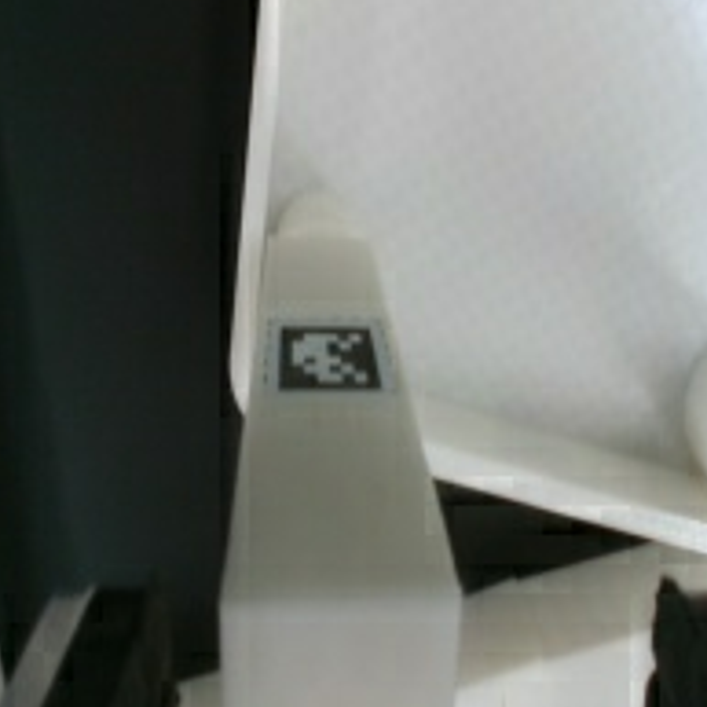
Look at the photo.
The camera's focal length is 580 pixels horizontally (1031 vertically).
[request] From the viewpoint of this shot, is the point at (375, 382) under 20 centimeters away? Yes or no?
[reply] yes
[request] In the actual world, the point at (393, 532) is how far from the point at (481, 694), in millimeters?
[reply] 147 millimeters
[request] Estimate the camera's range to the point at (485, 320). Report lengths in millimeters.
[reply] 215 millimeters
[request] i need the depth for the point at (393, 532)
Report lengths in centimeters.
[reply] 8.3 centimeters
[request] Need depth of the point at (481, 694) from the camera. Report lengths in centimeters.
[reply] 21.2 centimeters
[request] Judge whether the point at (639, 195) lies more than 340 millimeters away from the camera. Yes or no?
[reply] no
